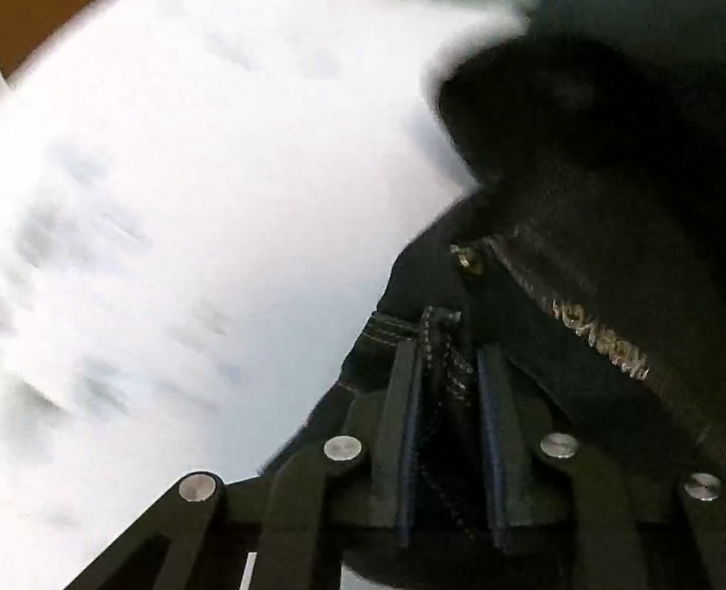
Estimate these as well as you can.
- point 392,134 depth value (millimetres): 286
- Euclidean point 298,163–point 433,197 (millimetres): 87
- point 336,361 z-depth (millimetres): 220
